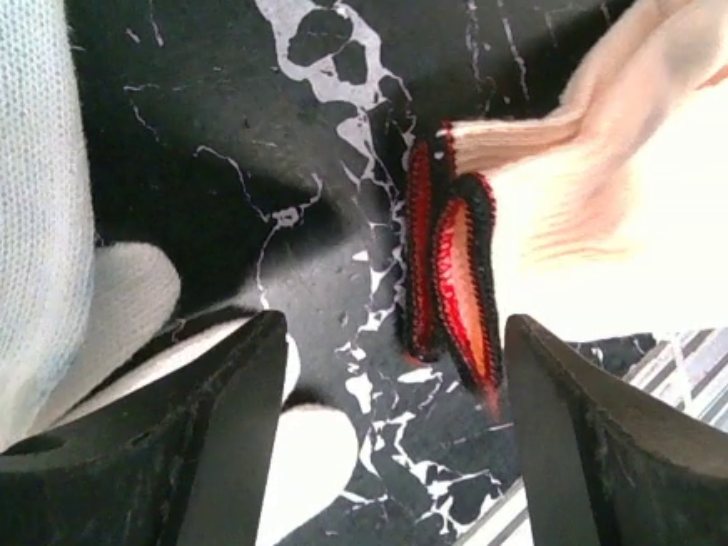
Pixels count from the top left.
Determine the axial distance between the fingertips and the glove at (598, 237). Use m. 0.049 metres.
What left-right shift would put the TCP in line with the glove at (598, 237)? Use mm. From here, 62 millimetres right.
